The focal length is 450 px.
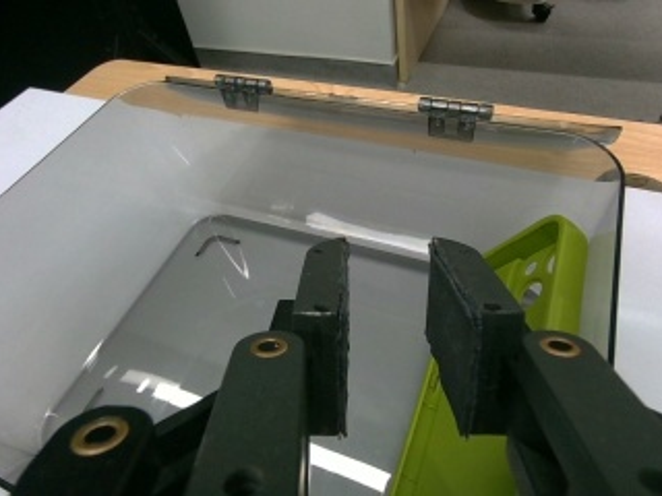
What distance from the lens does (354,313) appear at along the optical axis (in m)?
0.242

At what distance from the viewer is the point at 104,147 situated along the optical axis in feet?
0.748

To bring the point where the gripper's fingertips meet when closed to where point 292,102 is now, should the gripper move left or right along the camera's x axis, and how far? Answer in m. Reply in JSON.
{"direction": "left", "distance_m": 0.031}

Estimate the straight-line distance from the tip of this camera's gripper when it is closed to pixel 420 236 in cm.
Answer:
16.0

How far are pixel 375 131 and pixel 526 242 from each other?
0.271ft

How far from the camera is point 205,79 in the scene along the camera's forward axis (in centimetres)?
22.7

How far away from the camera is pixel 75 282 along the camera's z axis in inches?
9.03

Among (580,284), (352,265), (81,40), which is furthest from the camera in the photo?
(81,40)

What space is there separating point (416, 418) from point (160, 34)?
1.431m

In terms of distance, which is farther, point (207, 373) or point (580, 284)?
point (207, 373)

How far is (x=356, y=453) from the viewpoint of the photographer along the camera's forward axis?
0.196 meters

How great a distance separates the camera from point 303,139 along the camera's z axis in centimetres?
22.5

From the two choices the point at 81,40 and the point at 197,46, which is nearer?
the point at 81,40

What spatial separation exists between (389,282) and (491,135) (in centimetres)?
10.2

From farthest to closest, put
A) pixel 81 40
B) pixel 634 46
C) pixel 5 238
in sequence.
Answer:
1. pixel 634 46
2. pixel 81 40
3. pixel 5 238

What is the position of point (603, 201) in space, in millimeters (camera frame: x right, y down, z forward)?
(97, -17, 154)

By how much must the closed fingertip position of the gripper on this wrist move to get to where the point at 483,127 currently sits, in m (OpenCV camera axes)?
(0.047, -0.057, 0.066)

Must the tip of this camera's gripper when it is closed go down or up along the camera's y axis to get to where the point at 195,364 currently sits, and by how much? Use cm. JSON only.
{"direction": "down", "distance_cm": 5.3}

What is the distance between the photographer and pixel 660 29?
1.449 metres

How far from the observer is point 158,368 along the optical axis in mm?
239

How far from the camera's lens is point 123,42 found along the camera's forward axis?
1311mm

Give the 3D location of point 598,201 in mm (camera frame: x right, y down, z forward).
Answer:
(97, -17, 158)

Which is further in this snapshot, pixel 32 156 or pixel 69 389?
pixel 32 156

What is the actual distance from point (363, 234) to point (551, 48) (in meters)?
1.537

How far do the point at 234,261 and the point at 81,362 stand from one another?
0.098m

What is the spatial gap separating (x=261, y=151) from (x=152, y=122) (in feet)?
0.198

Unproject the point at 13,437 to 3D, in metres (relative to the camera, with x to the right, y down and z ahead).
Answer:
(-0.148, 0.089, 0.215)
